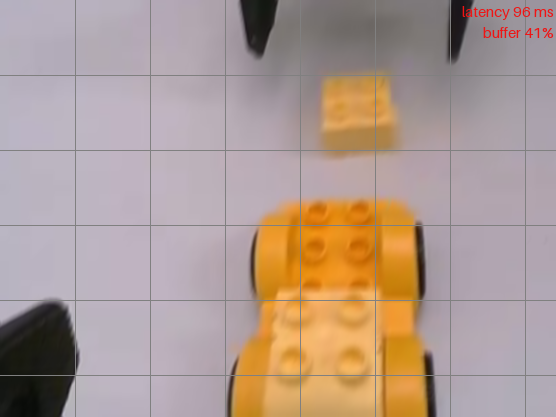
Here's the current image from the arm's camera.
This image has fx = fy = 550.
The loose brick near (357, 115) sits 15.9cm from the gripper's fingertips.
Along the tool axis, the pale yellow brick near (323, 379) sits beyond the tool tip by 3.4cm.
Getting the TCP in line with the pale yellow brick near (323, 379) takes 0.4cm to the left and 5.4cm down.
